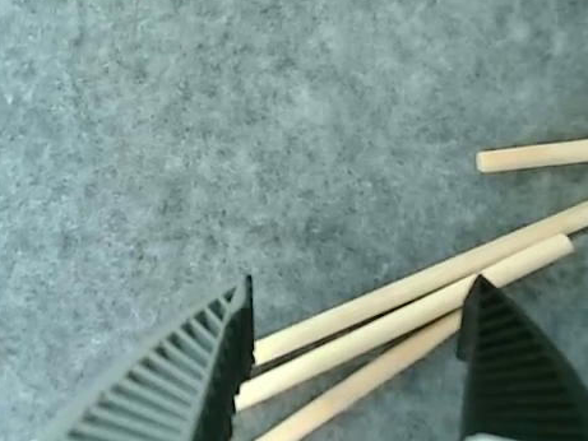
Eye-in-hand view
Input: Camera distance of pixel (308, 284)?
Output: 15.3 cm.
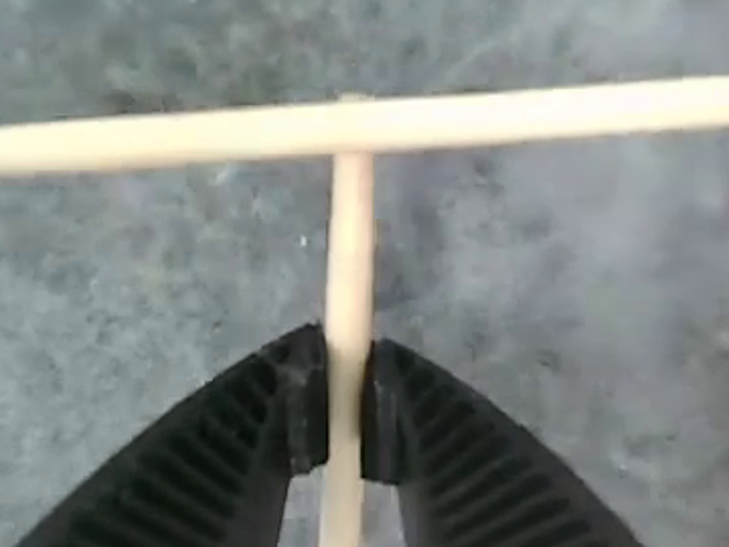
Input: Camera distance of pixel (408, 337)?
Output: 13.6 cm.
